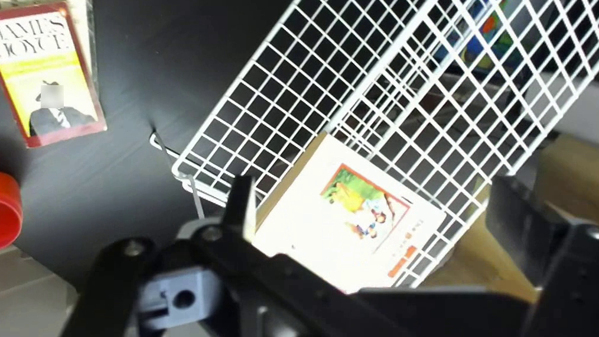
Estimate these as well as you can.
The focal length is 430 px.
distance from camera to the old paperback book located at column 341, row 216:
39.5 cm.
